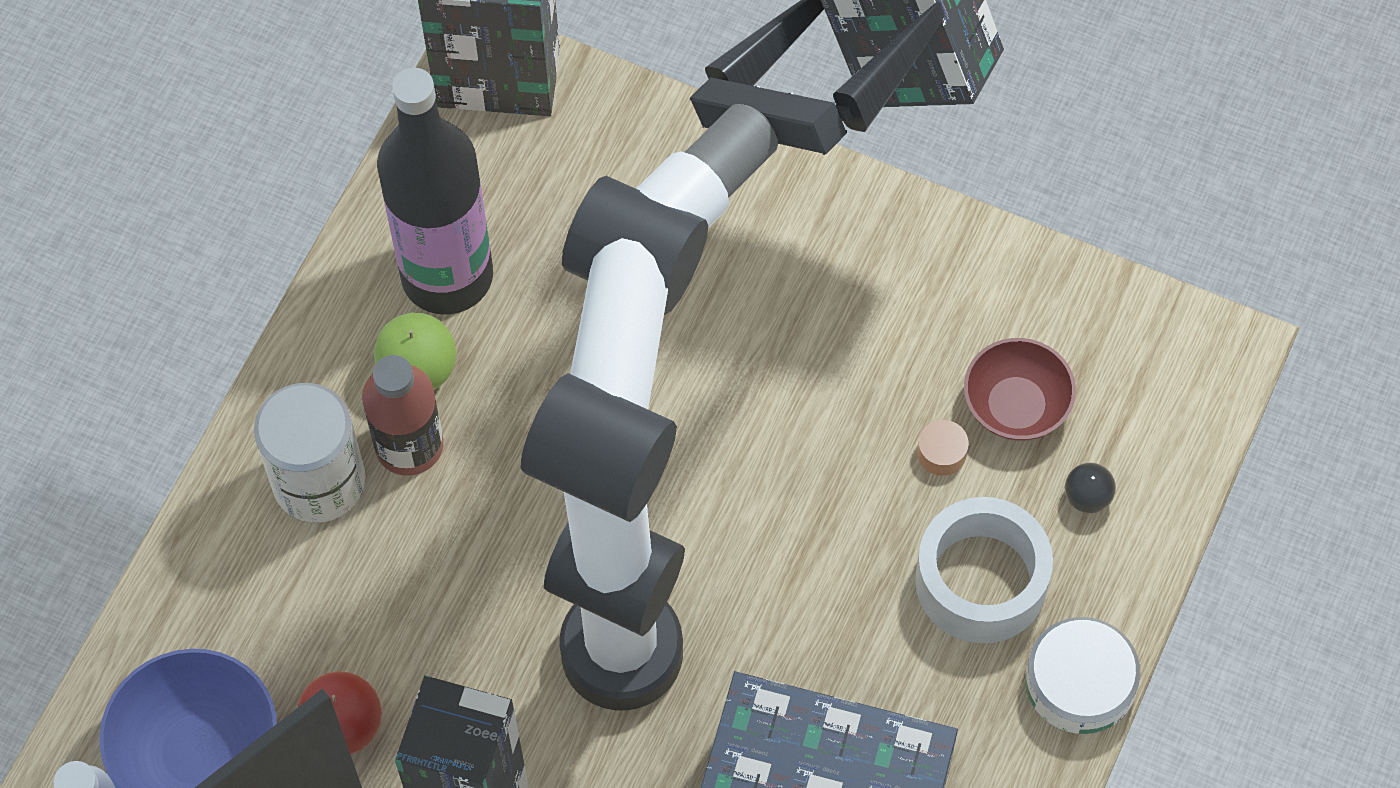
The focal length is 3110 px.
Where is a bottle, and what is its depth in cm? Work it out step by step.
Pixel: (402, 416)
Edge pixels: (368, 423), (436, 406)
Size in the image = √((436 − 368)² + (423 − 406)²) = 70 px
True size ≈ 5.3 cm
Distance = focal length × true size ÷ size in the image = 3110 × 5.3 ÷ 70 = 235.5 cm
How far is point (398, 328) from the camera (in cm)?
245.3
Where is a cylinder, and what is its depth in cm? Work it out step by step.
Pixel: (942, 447)
Edge pixels: (938, 474), (947, 420)
Size in the image = √((947 − 938)² + (474 − 420)²) = 55 px
True size ≈ 4.4 cm
Distance = focal length × true size ÷ size in the image = 3110 × 4.4 ÷ 55 = 248.8 cm
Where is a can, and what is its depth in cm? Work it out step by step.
Pixel: (310, 452)
Edge pixels: (265, 467), (355, 437)
Size in the image = √((355 − 265)² + (467 − 437)²) = 95 px
True size ≈ 7.1 cm
Distance = focal length × true size ÷ size in the image = 3110 × 7.1 ÷ 95 = 232.4 cm
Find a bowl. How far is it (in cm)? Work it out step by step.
Pixel: (182, 719)
Edge pixels: (107, 772), (245, 665)
Size in the image = √((245 − 107)² + (772 − 665)²) = 175 px
True size ≈ 12.9 cm
Distance = focal length × true size ÷ size in the image = 3110 × 12.9 ÷ 175 = 229.3 cm
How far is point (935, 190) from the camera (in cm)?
256.7
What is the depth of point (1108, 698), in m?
2.34
